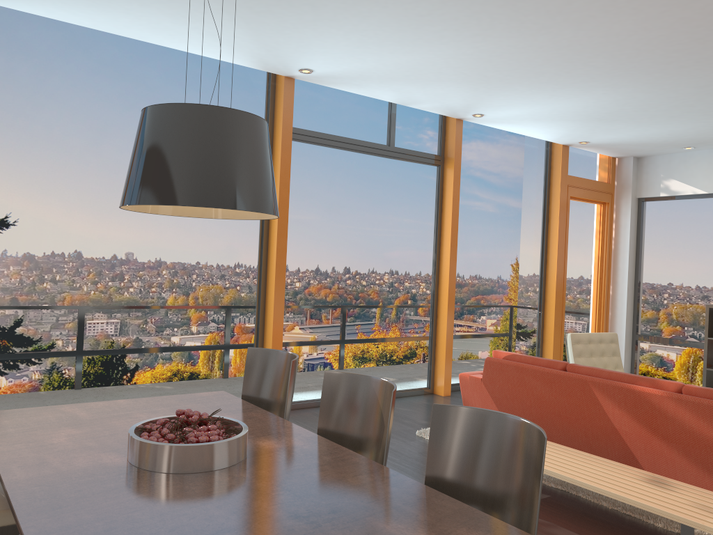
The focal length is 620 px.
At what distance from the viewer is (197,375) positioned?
18.0 feet

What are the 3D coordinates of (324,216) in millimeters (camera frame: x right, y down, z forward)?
(-319, -461, 6221)

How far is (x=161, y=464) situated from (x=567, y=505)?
2785 millimetres

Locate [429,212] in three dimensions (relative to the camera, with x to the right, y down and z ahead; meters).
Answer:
(0.83, -0.56, 7.05)

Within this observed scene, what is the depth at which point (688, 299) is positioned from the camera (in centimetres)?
822

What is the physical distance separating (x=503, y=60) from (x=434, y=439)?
3755 mm

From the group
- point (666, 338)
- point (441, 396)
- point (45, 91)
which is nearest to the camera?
point (45, 91)

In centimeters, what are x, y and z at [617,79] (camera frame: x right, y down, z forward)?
(227, -158, 535)

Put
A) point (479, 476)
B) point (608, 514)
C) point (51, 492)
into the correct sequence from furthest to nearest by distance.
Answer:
point (608, 514) → point (479, 476) → point (51, 492)

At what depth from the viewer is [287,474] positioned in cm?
211

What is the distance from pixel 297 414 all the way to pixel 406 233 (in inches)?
90.8

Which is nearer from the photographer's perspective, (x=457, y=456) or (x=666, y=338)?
(x=457, y=456)

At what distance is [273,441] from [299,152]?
13.0 ft

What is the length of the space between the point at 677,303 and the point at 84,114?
7545 mm

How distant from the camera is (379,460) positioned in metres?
2.47

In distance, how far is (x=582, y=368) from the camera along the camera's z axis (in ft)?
13.2

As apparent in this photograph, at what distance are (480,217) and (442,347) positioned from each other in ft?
5.54

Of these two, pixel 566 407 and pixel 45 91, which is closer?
pixel 566 407

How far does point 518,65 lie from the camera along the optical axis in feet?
16.7

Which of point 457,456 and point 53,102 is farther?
point 53,102

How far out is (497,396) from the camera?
4.53m

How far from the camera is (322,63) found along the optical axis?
5.27 m

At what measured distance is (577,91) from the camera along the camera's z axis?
576 centimetres
